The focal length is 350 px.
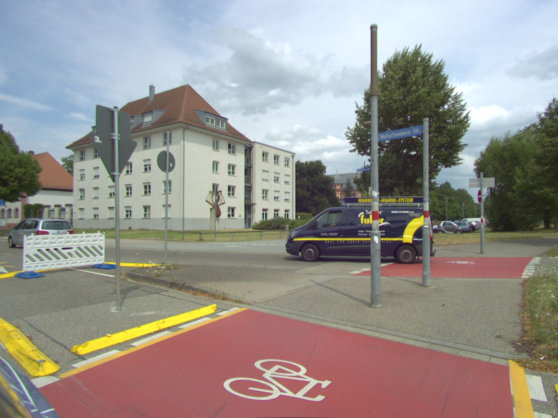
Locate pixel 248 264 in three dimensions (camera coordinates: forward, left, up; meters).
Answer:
(11.77, 1.02, -1.83)

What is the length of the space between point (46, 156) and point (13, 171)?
38.5 metres

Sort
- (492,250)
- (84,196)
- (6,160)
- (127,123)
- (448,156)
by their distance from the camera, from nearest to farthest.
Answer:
(127,123)
(492,250)
(448,156)
(6,160)
(84,196)

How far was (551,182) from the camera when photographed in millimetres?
19979

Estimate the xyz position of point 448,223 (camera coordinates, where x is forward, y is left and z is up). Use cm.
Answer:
(1141, -570, -47)

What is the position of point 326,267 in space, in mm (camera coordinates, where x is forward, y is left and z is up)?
(10791, -1488, -1779)

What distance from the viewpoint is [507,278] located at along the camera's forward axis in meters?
8.27

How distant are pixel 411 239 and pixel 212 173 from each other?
34.0 metres

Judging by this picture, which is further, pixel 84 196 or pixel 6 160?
pixel 84 196

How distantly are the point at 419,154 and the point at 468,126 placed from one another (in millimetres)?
3391

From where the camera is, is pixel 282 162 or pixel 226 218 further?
pixel 282 162

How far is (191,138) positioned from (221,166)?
5420 mm

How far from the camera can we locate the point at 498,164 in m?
34.6

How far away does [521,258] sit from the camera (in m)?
13.3

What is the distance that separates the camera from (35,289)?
7707mm

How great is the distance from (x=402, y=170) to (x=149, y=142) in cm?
3071

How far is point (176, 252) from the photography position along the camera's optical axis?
17643mm

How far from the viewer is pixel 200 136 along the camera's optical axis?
41190 mm

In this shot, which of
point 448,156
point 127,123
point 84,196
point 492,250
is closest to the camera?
point 127,123

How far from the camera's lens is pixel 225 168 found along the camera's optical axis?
146 feet

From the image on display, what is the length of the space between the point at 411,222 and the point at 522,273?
353 centimetres

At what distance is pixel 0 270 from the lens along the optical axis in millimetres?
11115

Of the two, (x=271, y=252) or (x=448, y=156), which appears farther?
(x=448, y=156)
